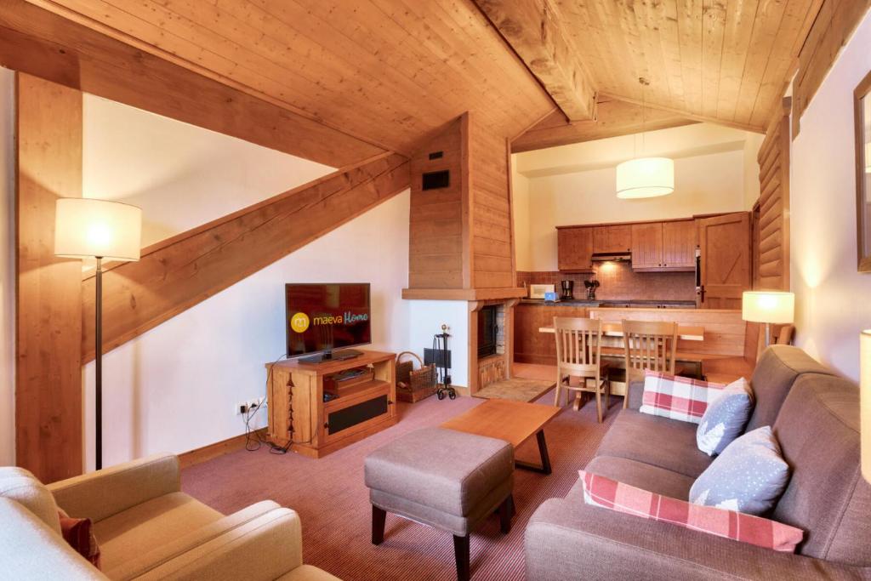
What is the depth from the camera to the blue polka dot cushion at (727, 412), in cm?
210.7
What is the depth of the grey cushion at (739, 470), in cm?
136.8
